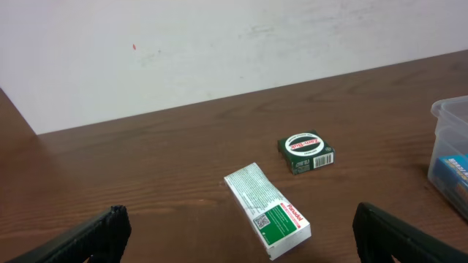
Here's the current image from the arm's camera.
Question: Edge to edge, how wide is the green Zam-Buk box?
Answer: 2.5in.

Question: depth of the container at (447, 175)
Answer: 9.8in.

